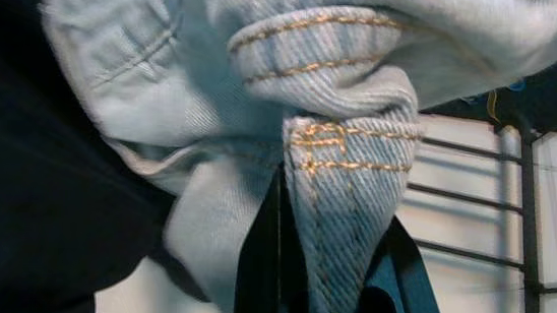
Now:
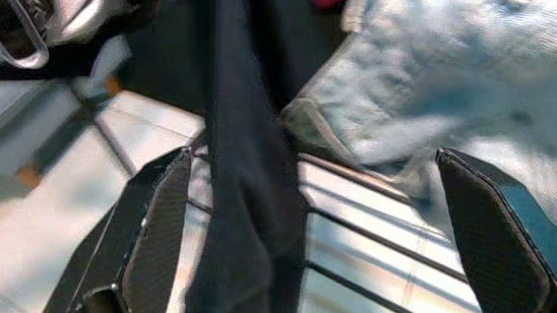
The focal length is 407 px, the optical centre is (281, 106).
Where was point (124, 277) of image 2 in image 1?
on the gripper
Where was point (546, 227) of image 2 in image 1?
on the gripper
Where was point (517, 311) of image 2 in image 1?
on the gripper
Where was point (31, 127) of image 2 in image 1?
out of view
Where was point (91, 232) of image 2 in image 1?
on the gripper
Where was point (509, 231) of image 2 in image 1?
on the gripper
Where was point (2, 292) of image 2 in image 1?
out of view
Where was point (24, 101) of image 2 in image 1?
out of view
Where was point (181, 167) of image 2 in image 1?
on the gripper
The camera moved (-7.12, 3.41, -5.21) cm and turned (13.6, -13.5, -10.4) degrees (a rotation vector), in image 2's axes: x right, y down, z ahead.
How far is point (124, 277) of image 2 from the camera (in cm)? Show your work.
In image 1: it moves with the camera, so can't triangulate
Estimated depth: about 6.9 cm
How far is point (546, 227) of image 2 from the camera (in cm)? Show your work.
In image 1: it moves with the camera, so can't triangulate
Estimated depth: about 7.5 cm
